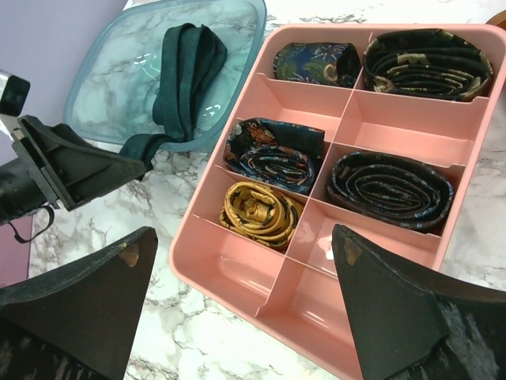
### After flipping this image so left swaps with right, is the fabric near (398, 190) on the right or left?
left

### Taking min over x of the image's centre point and the fabric near (398, 190), which would be picked, the object or the centre?
the centre

